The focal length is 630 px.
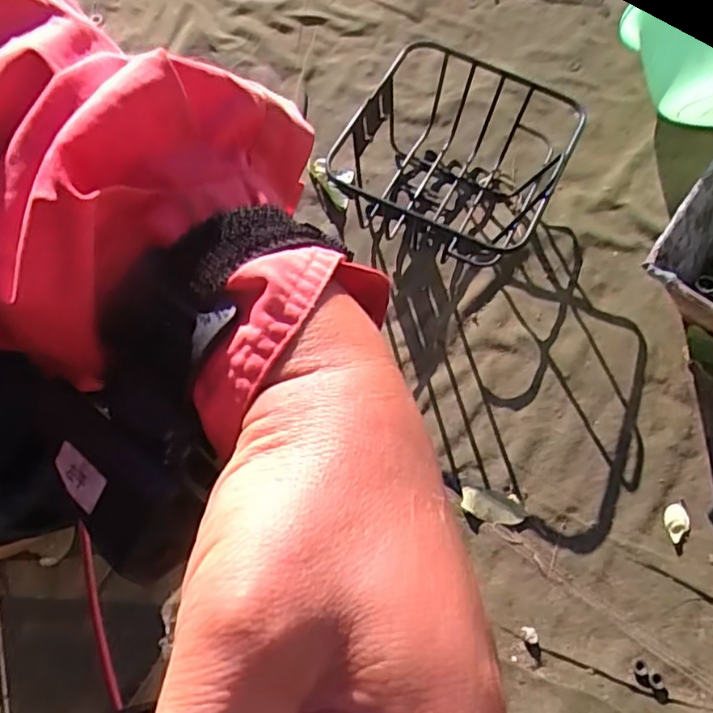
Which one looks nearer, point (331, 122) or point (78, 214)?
point (78, 214)

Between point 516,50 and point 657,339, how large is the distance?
421 millimetres

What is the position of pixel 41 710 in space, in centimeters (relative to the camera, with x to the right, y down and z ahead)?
(-29.2, 32.9, 58.3)

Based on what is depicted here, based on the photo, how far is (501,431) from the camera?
0.69 metres

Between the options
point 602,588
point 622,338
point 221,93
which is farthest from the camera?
point 622,338

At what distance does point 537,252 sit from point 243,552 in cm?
68.4

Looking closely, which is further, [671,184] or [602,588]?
[671,184]

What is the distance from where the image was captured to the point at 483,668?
0.13 meters

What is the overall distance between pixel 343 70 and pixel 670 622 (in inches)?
29.44

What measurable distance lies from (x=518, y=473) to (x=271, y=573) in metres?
0.58

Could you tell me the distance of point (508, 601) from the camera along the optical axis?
63.1 centimetres

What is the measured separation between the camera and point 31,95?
0.589 ft

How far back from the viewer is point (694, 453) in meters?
0.68

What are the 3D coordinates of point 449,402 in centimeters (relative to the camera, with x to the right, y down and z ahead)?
(10.4, 5.2, 70.1)

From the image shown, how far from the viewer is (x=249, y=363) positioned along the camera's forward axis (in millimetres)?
162

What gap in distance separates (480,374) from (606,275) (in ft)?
0.64

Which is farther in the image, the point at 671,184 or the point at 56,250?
the point at 671,184

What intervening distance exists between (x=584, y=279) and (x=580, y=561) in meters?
0.32

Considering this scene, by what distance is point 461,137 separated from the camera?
0.78 m

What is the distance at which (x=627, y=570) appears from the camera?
0.64 meters

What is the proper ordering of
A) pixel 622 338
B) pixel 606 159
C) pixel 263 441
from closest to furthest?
pixel 263 441 → pixel 622 338 → pixel 606 159

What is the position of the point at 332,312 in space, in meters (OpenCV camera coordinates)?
(-0.007, -0.012, 0.172)

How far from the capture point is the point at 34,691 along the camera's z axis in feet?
1.93
